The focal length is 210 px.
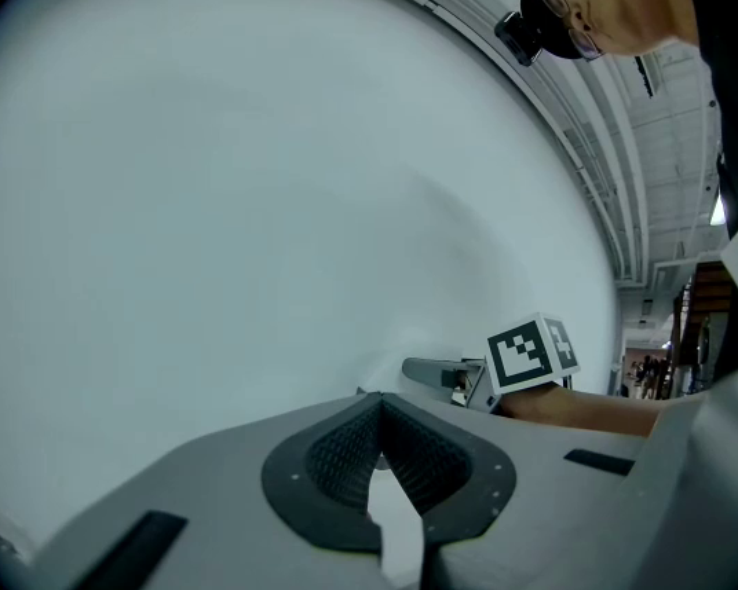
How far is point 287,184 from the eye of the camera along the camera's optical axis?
27.4 cm

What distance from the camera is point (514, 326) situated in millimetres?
179

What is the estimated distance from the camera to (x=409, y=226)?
36.0 centimetres

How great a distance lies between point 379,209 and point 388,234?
0.149 feet

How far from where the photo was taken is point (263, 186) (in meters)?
0.260

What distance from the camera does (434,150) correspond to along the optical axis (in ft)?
1.320

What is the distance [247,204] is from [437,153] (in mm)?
407

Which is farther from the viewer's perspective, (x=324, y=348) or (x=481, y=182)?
(x=481, y=182)

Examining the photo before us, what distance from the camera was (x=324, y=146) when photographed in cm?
29.9

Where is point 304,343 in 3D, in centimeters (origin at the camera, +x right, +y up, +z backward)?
(-8.9, -6.6, -27.7)

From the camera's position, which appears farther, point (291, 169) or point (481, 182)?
point (481, 182)

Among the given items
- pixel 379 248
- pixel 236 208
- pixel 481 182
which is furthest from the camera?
pixel 481 182

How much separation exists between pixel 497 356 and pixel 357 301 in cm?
20.3

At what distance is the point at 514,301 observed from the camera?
50.2 cm

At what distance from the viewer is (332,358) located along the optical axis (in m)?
0.292

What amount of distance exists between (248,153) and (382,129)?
0.253 metres

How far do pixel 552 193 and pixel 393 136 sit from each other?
0.953 m

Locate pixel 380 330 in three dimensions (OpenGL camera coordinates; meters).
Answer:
(0.018, -0.057, -0.327)

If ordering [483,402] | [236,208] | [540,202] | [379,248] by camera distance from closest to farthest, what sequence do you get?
[483,402]
[236,208]
[379,248]
[540,202]

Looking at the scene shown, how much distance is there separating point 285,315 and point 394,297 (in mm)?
171

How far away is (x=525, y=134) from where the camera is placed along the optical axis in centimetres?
69.2

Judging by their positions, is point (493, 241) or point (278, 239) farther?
point (493, 241)

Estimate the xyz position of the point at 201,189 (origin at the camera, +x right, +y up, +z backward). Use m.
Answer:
(-0.229, 0.145, -0.225)
